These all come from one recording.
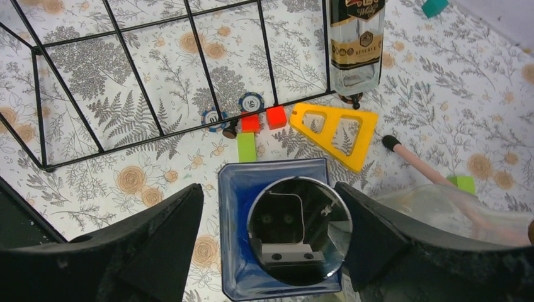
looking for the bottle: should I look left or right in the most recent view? Right.
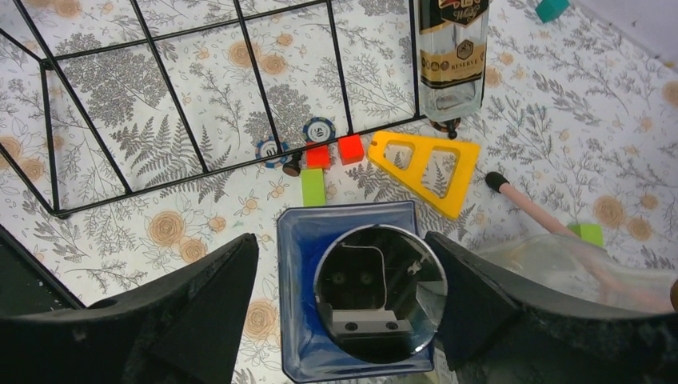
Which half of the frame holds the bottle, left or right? Right.
